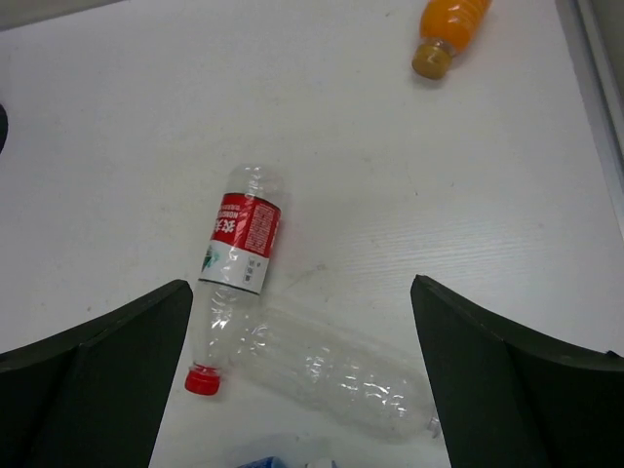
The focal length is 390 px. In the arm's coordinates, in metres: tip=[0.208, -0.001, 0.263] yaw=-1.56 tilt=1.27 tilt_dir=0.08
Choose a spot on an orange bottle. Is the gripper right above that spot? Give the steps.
Orange bottle: at (449, 21)
Spot straight below the gripper: (366, 350)
Error right in the image ≈ 0.114 m
Error up in the image ≈ 0.319 m
Image right, in the arm's axes = (cos(yaw), sin(yaw)) = (cos(-1.56), sin(-1.56)) = (0.011, -1.000)
Image up, in the arm's axes = (-sin(yaw), cos(yaw)) = (1.000, 0.011)
Move = error right × image right + error up × image up = 0.114 × (0.011, -1.000) + 0.319 × (1.000, 0.011) = (0.320, -0.110) m
Target = tip + move = (0.208, -0.001) + (0.320, -0.110) = (0.528, -0.111) m
Distance to move = √(0.320² + (-0.110)²) = 0.338 m
Lined up (within 0.02 m)? 0.338 ≥ 0.02, so no
